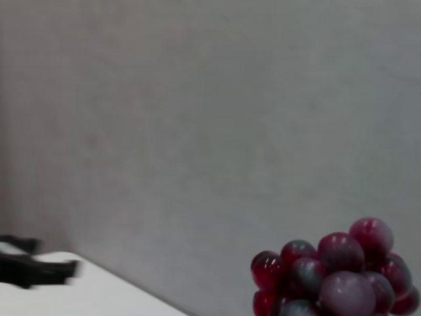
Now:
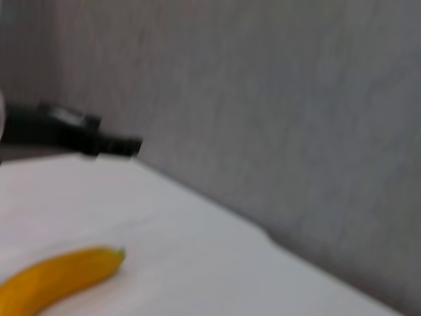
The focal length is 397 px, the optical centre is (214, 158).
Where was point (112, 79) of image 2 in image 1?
[71, 188]
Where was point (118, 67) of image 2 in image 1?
[78, 178]
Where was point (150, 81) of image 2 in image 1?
[109, 192]
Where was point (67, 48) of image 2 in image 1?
[28, 158]
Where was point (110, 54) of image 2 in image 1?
[70, 165]
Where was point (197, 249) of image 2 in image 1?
out of view
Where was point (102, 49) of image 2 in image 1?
[63, 160]
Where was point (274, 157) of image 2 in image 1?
[228, 268]
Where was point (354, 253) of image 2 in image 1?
out of view
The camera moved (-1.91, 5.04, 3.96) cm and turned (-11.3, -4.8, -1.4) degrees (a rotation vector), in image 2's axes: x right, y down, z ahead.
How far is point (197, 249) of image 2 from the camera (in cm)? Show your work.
Same point in image 1: out of view, so can't triangulate
Estimated depth ≈ 53.1 cm
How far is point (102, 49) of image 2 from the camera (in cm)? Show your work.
Same point in image 1: (63, 160)
Lens distortion: small
With the camera's turn undone = (63, 160) rotated by (11.3, 4.8, 1.4) degrees = (99, 78)
Shift in y = 78 - 49 = 29 px
Pixels from centre = 78 - 158 = -80 px
Depth = (focal length × move down - pixels from centre × move ahead) / shift = (397 × 5.04 - (-80) × 3.96) / 29 = (2000.88 - (-316.8)) / 29 = 2317.68 / 29 = 79.9 cm
